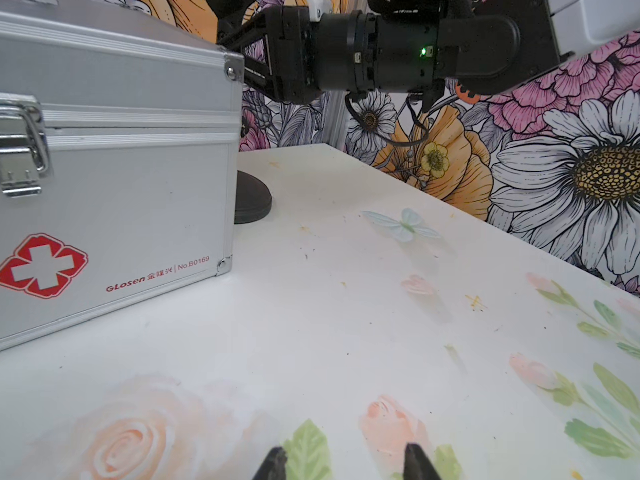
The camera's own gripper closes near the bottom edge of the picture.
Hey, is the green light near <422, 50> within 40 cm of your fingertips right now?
yep
